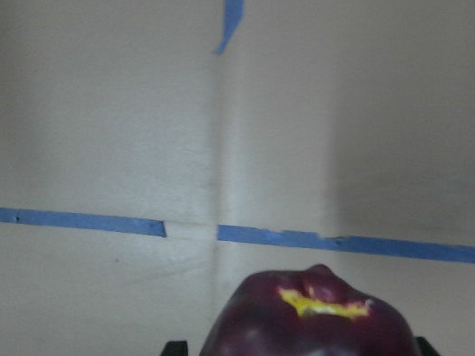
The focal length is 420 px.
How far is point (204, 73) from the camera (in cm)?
22.5
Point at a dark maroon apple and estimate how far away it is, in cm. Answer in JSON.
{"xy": [301, 346], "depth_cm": 13.7}
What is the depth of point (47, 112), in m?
0.246
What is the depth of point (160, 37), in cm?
22.4
